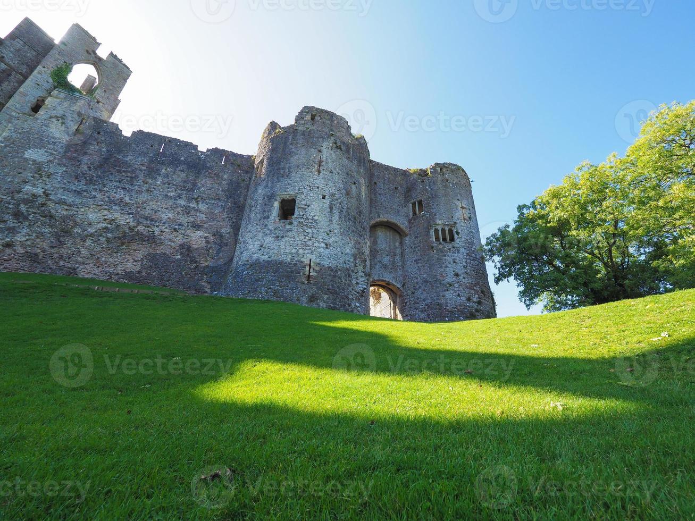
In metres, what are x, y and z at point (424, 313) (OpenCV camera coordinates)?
(5.34, 3.73, 22.08)

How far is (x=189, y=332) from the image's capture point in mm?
9039

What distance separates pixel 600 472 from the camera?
79.8 inches

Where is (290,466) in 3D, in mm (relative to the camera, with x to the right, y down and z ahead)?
(-411, 1473, 2262)

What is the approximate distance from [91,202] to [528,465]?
84.1 ft

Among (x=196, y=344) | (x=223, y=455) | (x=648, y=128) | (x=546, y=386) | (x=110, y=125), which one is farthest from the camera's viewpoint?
(x=110, y=125)

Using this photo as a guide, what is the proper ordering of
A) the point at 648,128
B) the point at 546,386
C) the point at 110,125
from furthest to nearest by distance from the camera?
the point at 110,125, the point at 648,128, the point at 546,386

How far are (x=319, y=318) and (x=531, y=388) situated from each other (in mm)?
8892

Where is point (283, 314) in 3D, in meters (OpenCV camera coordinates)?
(-2.54, 2.14, 12.57)

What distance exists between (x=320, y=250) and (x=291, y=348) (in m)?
10.9

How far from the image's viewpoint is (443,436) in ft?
9.15

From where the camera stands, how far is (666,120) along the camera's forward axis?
53.0 ft

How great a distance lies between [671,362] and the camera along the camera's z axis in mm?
5430

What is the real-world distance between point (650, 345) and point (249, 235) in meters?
17.9

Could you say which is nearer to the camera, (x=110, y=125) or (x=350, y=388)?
(x=350, y=388)

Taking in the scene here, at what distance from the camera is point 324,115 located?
22.1m

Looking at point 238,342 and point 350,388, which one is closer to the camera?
point 350,388

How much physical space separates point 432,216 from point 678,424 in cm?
2332

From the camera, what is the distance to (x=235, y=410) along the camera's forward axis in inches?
142

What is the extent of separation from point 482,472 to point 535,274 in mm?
20224

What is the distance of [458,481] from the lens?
2006mm

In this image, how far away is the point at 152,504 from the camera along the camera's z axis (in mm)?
1844
